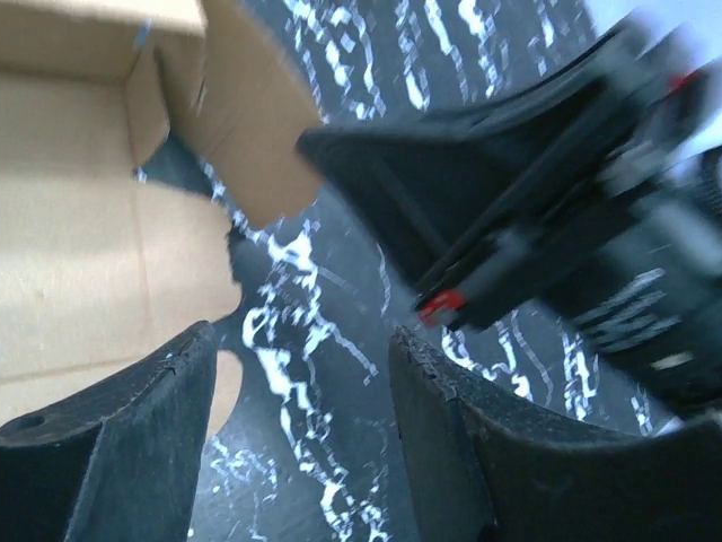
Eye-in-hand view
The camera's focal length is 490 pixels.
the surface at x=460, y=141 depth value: 15.6cm
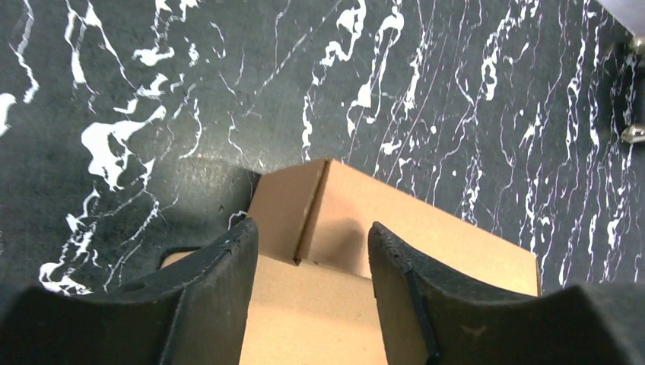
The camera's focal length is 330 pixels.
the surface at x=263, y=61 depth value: 23.3cm
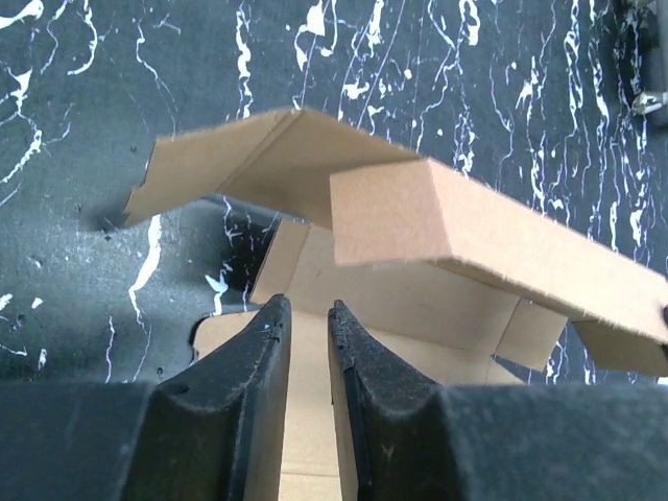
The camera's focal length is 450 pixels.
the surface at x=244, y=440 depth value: 6.5cm
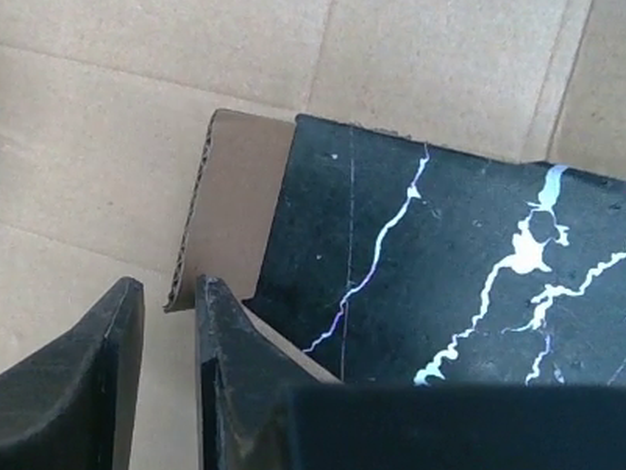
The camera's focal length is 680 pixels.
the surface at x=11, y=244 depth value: 18.5cm
